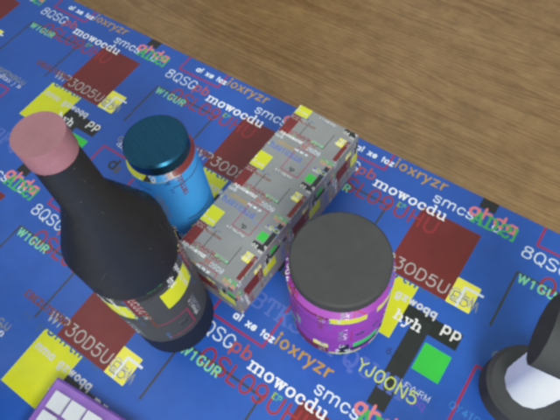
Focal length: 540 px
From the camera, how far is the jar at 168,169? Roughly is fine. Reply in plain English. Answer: 0.45m, roughly.
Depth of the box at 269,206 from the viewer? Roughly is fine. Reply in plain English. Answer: The depth is 0.52m.
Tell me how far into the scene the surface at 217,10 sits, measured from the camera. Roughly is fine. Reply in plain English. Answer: I'd say 1.87m.
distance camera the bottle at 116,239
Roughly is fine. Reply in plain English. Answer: 0.35m, roughly.
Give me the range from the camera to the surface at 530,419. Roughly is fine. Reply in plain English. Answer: Maybe 0.44m.
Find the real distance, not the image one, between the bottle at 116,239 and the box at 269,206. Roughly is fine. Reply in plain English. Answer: That's roughly 0.20m.
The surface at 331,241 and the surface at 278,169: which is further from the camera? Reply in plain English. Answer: The surface at 278,169 is deeper.
